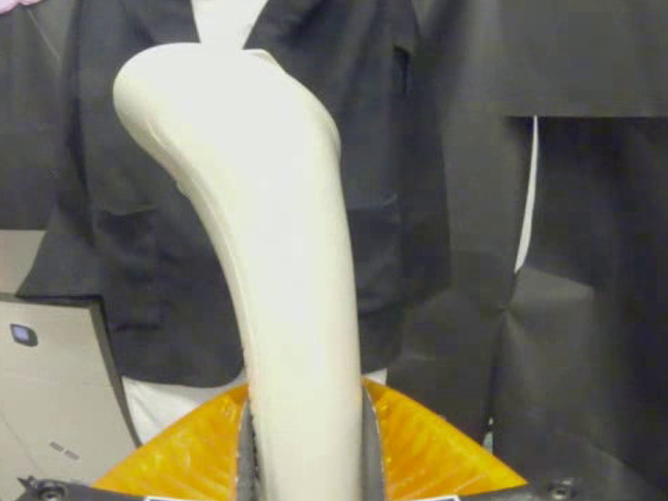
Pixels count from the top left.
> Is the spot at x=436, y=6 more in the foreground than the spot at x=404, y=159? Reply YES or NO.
NO
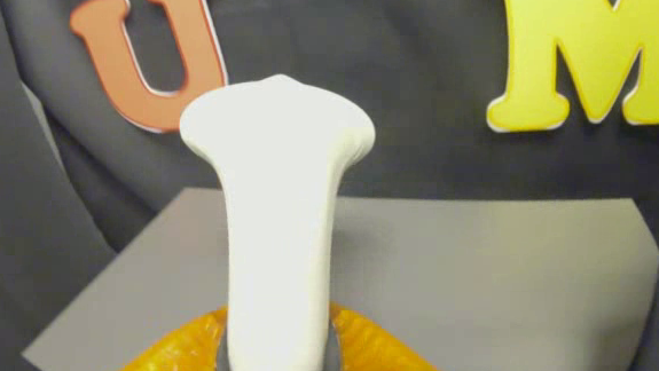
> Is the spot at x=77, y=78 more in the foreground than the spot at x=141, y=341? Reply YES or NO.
NO
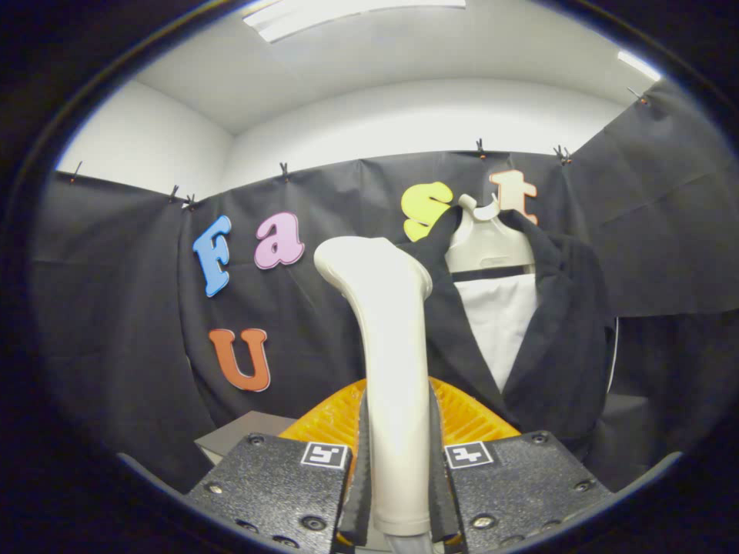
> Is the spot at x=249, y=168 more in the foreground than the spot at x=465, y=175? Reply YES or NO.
NO
